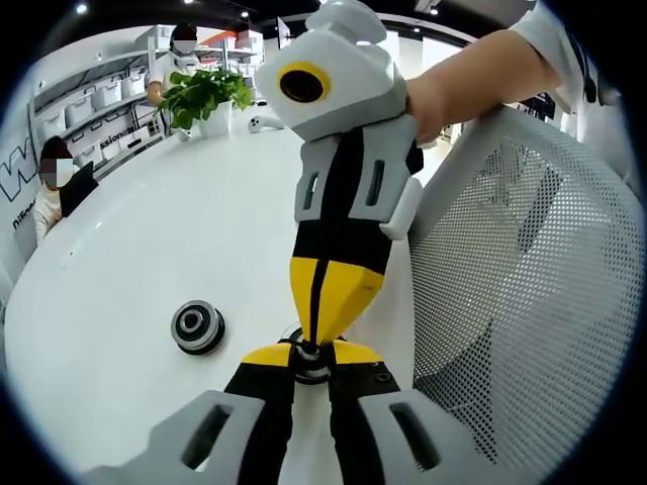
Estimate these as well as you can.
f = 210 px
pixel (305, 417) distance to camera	102 millimetres
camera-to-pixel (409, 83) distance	121 millimetres
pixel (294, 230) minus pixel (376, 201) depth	130 millimetres
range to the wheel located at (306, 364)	118 millimetres
